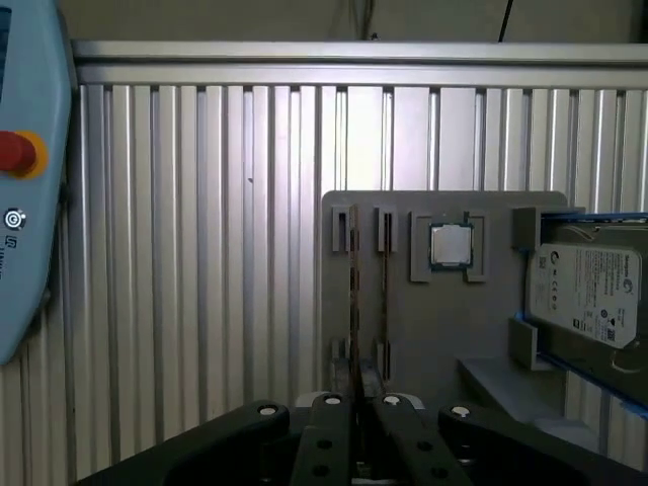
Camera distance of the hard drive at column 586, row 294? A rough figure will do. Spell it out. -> two hundred fifty-seven millimetres
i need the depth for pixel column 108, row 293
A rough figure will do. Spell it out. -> three hundred forty-five millimetres
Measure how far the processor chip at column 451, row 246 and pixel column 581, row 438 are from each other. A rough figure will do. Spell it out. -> one hundred fifty-seven millimetres
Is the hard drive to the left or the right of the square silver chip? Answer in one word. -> Right
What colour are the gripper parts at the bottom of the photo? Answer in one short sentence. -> The gripper parts are mostly black.
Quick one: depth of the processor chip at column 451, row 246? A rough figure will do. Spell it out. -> three hundred twenty-two millimetres
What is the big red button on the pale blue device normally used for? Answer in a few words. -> Stopping the robot in an emergency
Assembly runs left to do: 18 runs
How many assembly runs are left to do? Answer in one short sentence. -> There are 18 runs left to do.
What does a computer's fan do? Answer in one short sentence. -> It moves air to keep the parts inside cool.
